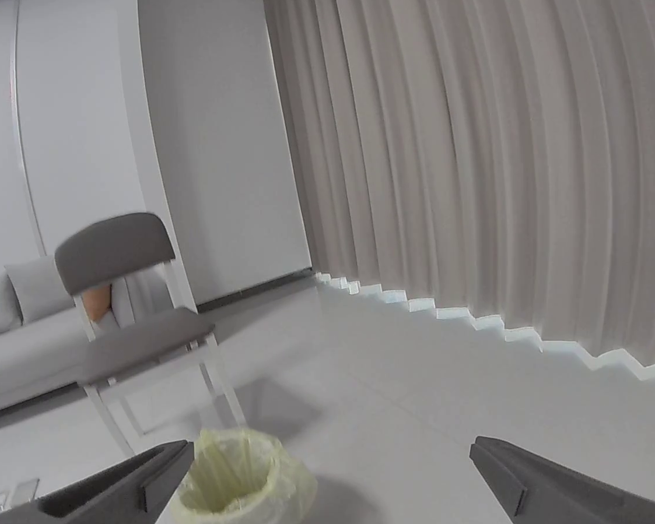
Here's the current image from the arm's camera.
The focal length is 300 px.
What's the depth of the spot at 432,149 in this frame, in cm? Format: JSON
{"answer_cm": 137.6}
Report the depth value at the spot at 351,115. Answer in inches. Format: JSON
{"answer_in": 71.8}
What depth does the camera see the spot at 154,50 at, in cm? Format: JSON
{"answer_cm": 189.9}
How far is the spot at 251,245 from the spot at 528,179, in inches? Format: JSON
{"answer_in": 78.7}
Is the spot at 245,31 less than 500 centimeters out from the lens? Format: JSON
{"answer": true}
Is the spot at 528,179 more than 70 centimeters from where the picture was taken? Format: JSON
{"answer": true}
